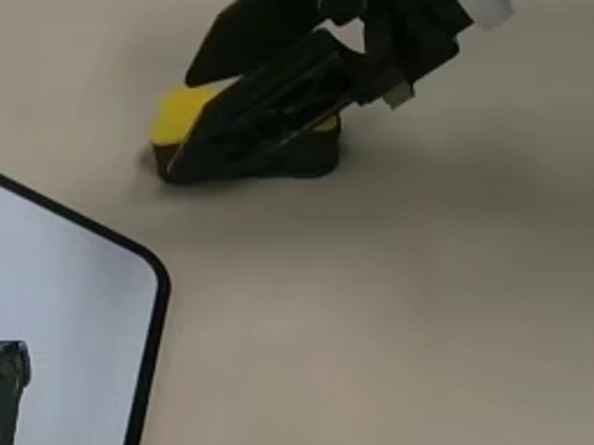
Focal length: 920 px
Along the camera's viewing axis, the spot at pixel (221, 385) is 282 millimetres out.
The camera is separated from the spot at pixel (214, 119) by 335 millimetres.
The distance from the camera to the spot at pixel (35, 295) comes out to 264 millimetres.
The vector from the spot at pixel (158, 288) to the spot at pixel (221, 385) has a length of 47 millimetres.
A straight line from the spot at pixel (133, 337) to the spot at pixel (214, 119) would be 91 millimetres long.
